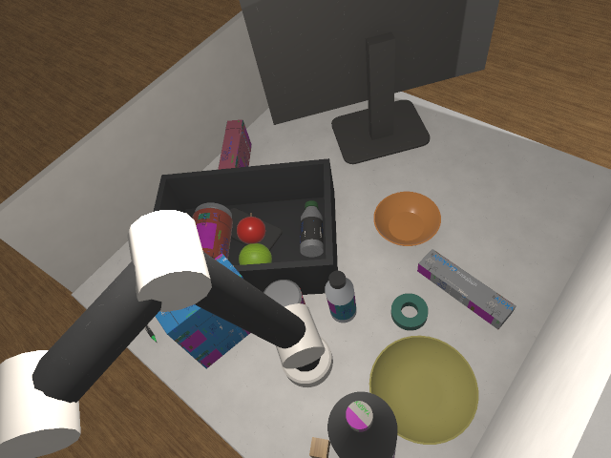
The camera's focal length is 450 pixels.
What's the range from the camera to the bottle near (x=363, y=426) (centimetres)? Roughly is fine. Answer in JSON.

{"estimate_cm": 50}

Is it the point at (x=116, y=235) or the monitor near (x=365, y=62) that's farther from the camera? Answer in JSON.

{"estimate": "point at (x=116, y=235)"}

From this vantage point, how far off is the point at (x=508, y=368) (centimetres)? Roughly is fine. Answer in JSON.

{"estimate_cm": 80}

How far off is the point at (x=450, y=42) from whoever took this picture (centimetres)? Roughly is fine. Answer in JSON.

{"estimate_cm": 98}

